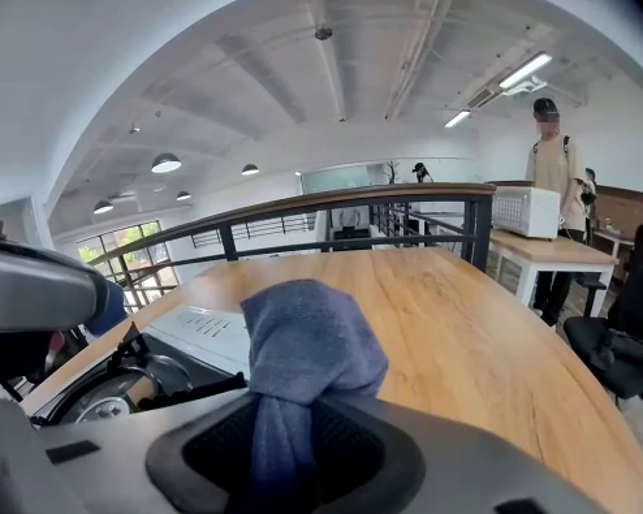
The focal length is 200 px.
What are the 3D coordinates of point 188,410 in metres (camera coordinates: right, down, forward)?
(-0.053, 0.061, 0.053)

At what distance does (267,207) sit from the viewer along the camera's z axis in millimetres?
896

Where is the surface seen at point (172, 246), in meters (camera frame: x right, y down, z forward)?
(-5.510, -0.572, 6.124)

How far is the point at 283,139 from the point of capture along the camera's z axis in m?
5.586

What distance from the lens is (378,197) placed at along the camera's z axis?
31.77 inches

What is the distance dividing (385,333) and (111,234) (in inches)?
300.60

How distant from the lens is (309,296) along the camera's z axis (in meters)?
0.106

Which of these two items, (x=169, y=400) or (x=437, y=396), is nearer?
(x=169, y=400)

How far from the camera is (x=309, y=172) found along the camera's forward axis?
614.0 cm

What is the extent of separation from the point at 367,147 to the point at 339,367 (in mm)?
6619

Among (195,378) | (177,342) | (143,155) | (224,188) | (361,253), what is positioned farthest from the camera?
(224,188)

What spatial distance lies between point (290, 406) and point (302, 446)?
0.022 meters

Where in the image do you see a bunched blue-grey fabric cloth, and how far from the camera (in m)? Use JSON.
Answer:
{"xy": [311, 338], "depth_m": 0.092}

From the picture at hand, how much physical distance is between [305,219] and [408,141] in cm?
407.7

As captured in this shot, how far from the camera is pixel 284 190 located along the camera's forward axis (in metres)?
6.351

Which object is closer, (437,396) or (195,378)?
(195,378)

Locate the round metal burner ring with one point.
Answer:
[116,404]

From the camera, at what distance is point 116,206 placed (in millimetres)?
3630

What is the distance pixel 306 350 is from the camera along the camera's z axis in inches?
3.47
